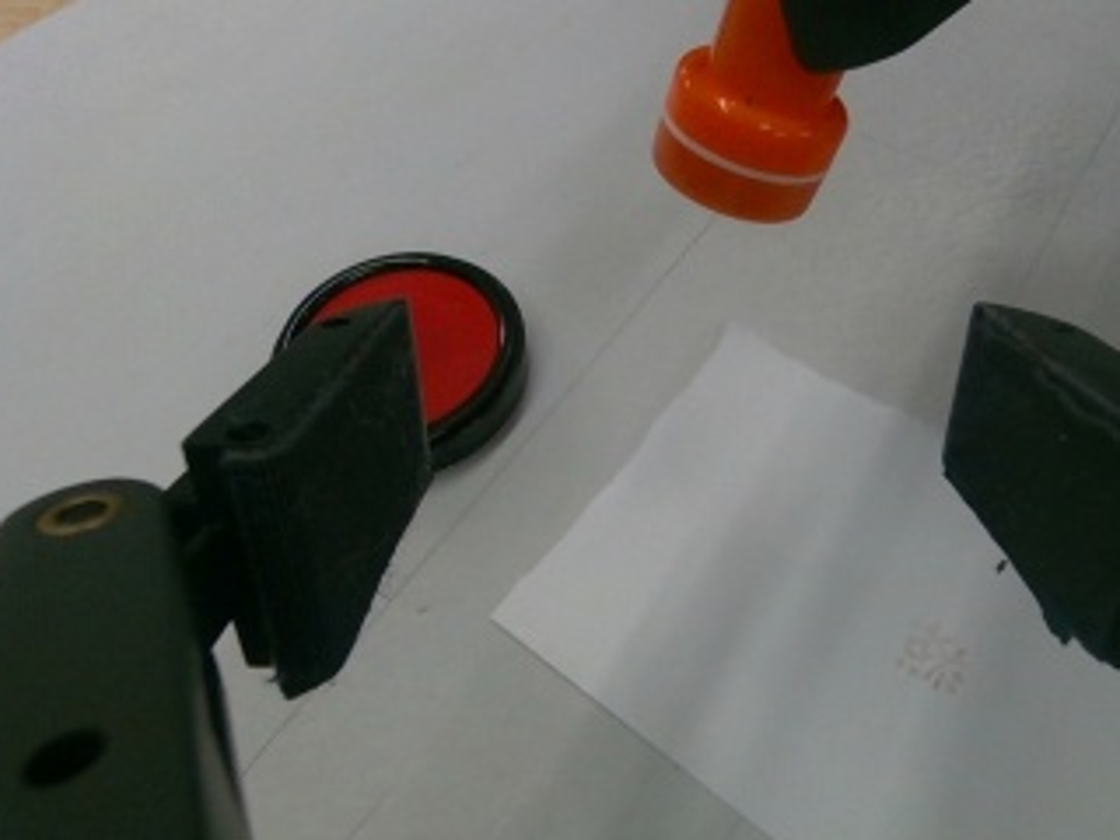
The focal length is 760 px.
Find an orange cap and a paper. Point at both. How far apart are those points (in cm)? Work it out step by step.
Orange cap: pixel (754, 127), depth ≈ 10.1 cm
Paper: pixel (775, 600), depth ≈ 17.9 cm
Difference across the image ≈ 8.3 cm
Depth difference = 17.9 - 10.1 = 7.8 cm
Total distance = sqrt(difference across the image^2 + depth difference^2) = sqrt(8.3^2 + 7.8^2) = 11.4 cm
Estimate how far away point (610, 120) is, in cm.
27.1
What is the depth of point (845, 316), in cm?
22.3
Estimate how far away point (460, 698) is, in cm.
16.9
